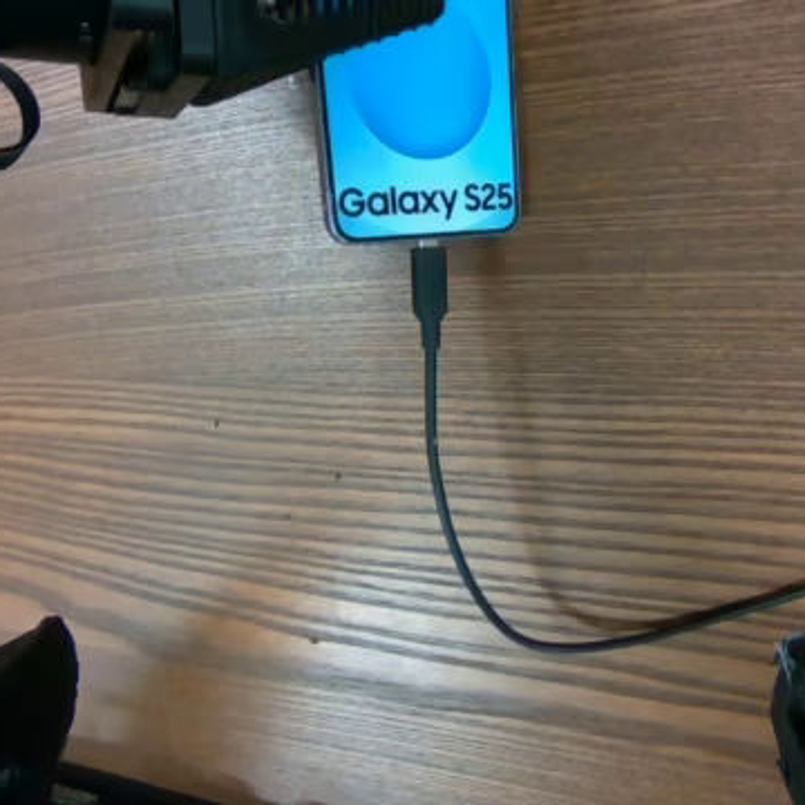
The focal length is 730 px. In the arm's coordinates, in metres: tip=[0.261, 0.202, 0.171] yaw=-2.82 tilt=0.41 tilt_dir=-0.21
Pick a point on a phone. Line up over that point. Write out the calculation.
Phone: at (441, 110)
Where the gripper would land: (606, 391)
Gap right in the picture ~ -0.051 m
Gap up in the picture ~ 0.093 m
Picture right, in the arm's axes = (cos(yaw), sin(yaw)) = (cos(-2.82), sin(-2.82)) = (-0.949, -0.316)
Picture up, in the arm's axes = (-sin(yaw), cos(yaw)) = (0.316, -0.949)
Move = gap right * picture right + gap up * picture up = -0.051 * (-0.949, -0.316) + 0.093 * (0.316, -0.949) = (0.078, -0.072) m
Goal = tip + move = (0.261, 0.202) + (0.078, -0.072) = (0.339, 0.130) m
Length of the move = sqrt(0.078**2 + (-0.072)**2) = 0.106 m
Already lined up (within 0.02 m)? 0.106 >= 0.02, so no
